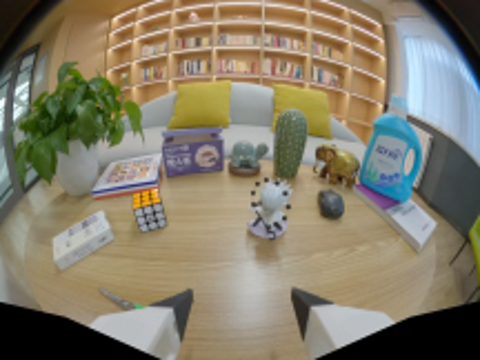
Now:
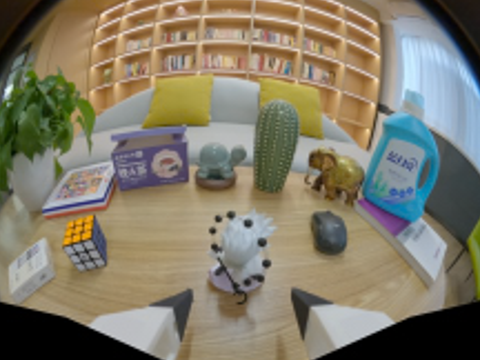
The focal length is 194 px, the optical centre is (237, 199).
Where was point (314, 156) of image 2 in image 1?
[319, 151]
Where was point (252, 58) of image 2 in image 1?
[264, 63]
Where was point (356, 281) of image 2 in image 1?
[352, 236]
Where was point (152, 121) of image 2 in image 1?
[177, 122]
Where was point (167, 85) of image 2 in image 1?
[189, 90]
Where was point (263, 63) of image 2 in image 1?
[275, 67]
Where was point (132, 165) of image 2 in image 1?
[179, 156]
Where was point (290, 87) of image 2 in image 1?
[301, 92]
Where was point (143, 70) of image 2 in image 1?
[160, 74]
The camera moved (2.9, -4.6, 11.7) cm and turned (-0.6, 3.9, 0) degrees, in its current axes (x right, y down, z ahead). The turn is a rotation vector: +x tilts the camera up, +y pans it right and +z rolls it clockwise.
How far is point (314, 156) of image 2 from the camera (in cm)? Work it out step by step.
In image 1: (319, 151)
Lens distortion: too large to triangulate
Depth ≈ 38.0 cm
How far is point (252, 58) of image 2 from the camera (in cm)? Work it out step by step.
In image 1: (264, 63)
Lens distortion: too large to triangulate
Depth ≈ 178.2 cm
